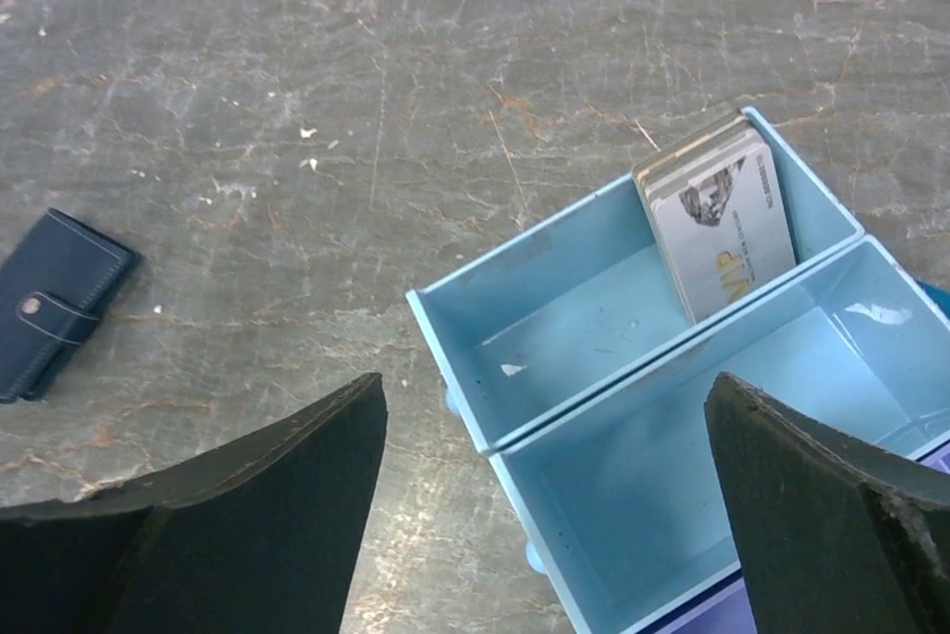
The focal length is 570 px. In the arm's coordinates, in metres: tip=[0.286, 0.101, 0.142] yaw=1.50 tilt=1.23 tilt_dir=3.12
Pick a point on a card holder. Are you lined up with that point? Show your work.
Card holder: at (66, 270)
Going straight down, the gripper lands at: (575, 426)
Gap right in the image ≈ -0.312 m
Gap up in the image ≈ 0.109 m
Image right, in the arm's axes = (cos(yaw), sin(yaw)) = (cos(1.50), sin(1.50)) = (0.071, 0.997)
Image up, in the arm's axes = (-sin(yaw), cos(yaw)) = (-0.997, 0.071)
Move = gap right × image right + gap up × image up = -0.312 × (0.071, 0.997) + 0.109 × (-0.997, 0.071) = (-0.131, -0.303) m
Target = tip + move = (0.286, 0.101) + (-0.131, -0.303) = (0.155, -0.202) m
Length of the move = √((-0.131)² + (-0.303)²) = 0.330 m
Lined up (within 0.02 m)? 0.330 ≥ 0.02, so no
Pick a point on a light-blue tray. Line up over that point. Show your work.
Light-blue tray: at (843, 340)
Going straight down, the gripper lands at: (575, 426)
Gap right in the image ≈ 0.123 m
Gap up in the image ≈ 0.046 m
Image right, in the arm's axes = (cos(yaw), sin(yaw)) = (cos(1.50), sin(1.50)) = (0.071, 0.997)
Image up, in the arm's axes = (-sin(yaw), cos(yaw)) = (-0.997, 0.071)
Move = gap right × image right + gap up × image up = 0.123 × (0.071, 0.997) + 0.046 × (-0.997, 0.071) = (-0.037, 0.126) m
Target = tip + move = (0.286, 0.101) + (-0.037, 0.126) = (0.249, 0.227) m
Length of the move = √((-0.037)² + 0.126²) = 0.131 m
Lined up before moving (within 0.02 m)? 0.131 ≥ 0.02, so no
